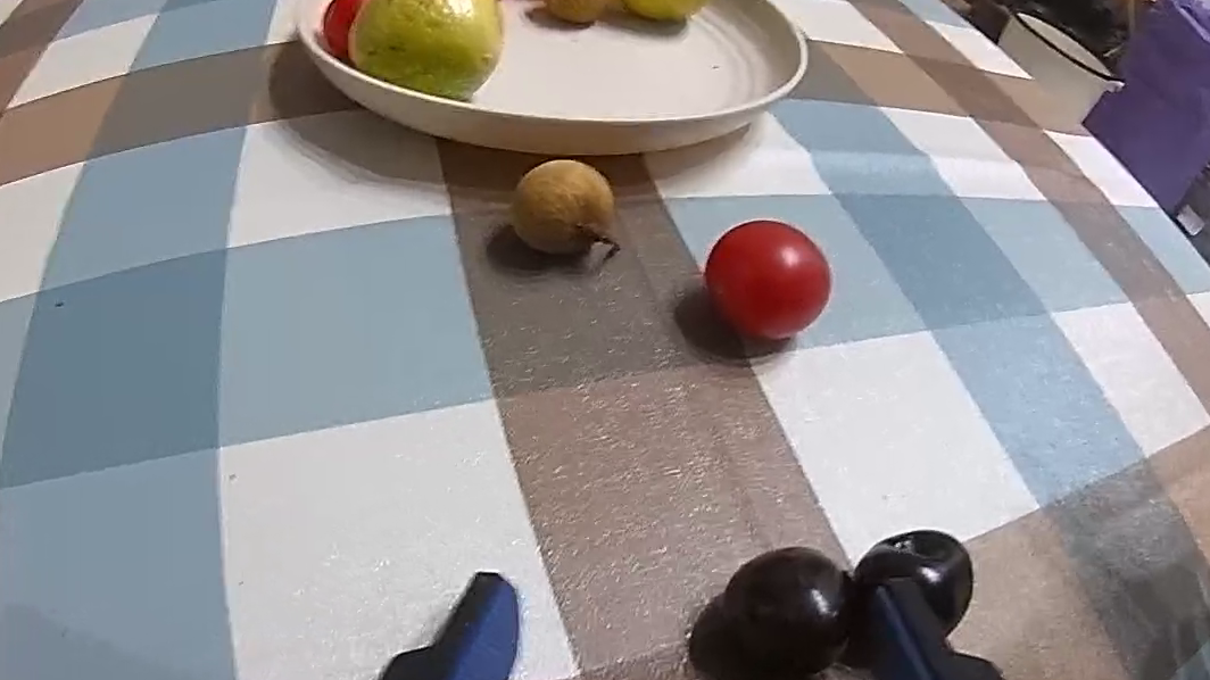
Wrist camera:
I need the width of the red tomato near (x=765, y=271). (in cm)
Around 3.1 cm
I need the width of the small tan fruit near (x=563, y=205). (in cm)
Around 2.6 cm
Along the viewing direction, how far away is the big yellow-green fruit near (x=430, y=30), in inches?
Around 6.6 in
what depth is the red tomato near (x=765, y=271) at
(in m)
Around 0.165 m
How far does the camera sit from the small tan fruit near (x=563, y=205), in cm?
Around 16.6 cm
